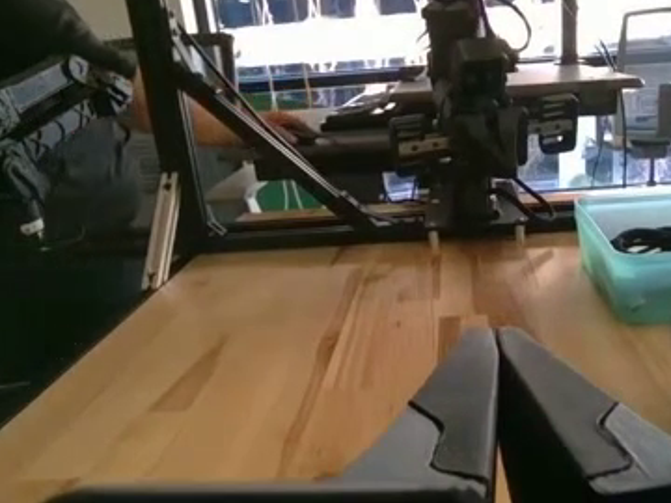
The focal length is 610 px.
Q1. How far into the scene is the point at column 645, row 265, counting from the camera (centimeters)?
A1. 45.7 centimeters

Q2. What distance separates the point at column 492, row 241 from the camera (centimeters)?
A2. 72.5 centimeters

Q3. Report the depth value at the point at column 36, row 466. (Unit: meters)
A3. 0.436 meters

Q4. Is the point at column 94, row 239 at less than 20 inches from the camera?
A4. no

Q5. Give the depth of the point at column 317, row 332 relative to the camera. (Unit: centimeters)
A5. 56.3 centimeters

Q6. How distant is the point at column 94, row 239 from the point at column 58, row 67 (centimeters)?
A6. 23.7 centimeters

